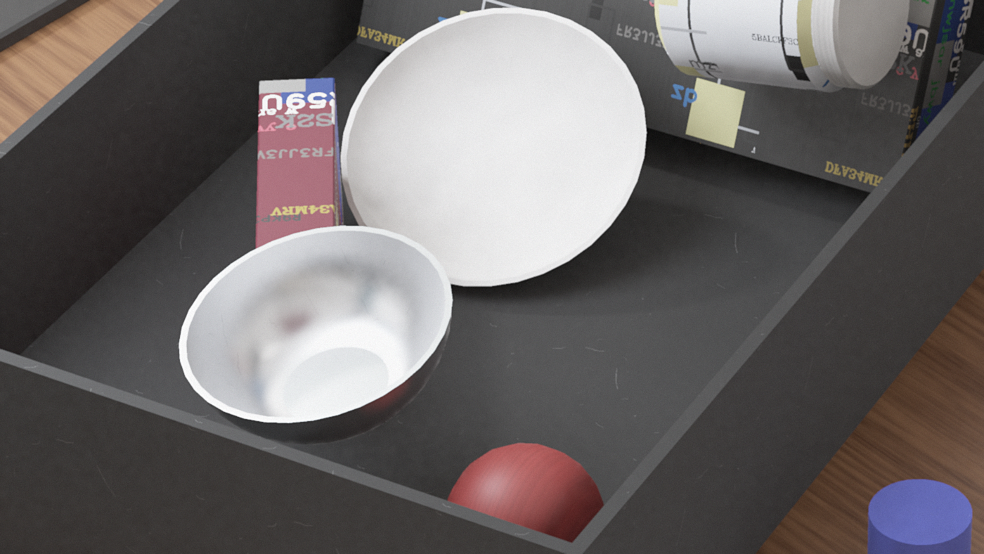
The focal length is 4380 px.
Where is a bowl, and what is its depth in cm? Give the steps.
Position in the image: (318, 334)
Endpoints: (190, 382), (451, 291)
Apparent size = sqrt((451 - 190)**2 + (382 - 291)**2) = 276 px
Real size ~ 12.7 cm
Depth = focal length * real size / apparent size = 4380 * 12.7 / 276 = 201.5 cm
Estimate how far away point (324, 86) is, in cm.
219.9
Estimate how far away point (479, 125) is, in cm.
227.1
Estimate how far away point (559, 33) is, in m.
2.26
